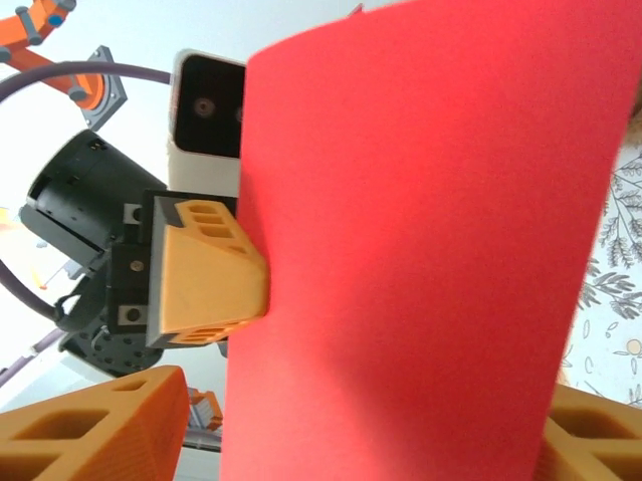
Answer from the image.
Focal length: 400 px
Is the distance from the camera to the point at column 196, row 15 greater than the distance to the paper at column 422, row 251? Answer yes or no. Yes.
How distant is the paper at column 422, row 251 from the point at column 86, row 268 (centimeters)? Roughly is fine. 25 centimeters.
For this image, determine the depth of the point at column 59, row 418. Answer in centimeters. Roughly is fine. 7 centimeters.
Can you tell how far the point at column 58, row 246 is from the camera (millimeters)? 247 millimeters.
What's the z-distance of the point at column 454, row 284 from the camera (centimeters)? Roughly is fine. 6 centimeters.
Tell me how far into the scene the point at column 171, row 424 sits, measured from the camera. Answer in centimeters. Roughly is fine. 9 centimeters.
